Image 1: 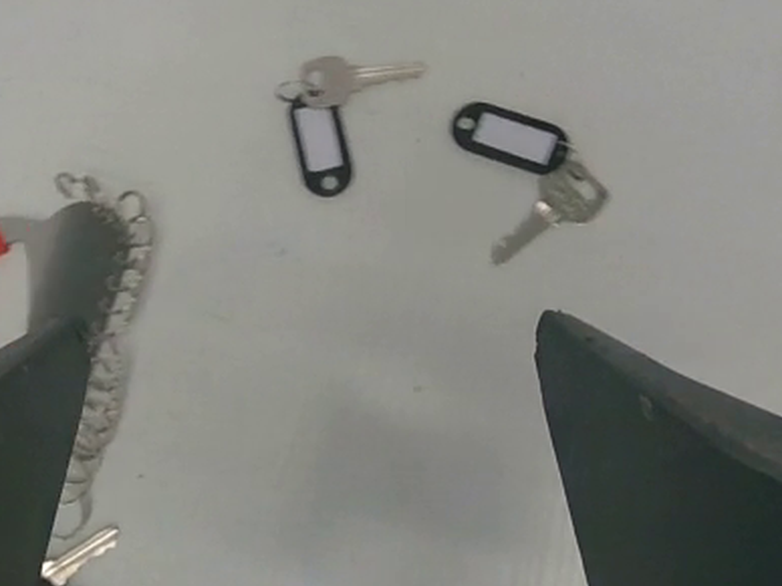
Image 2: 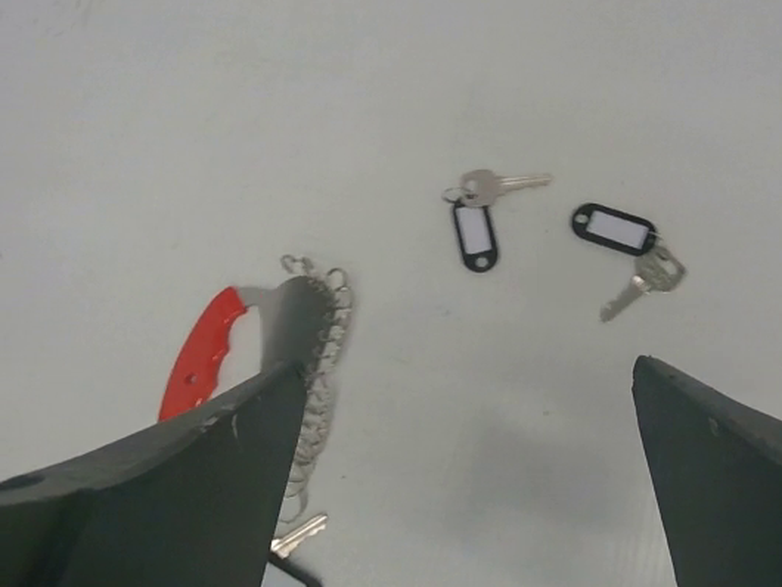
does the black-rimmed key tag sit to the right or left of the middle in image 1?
right
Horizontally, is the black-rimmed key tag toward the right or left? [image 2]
right
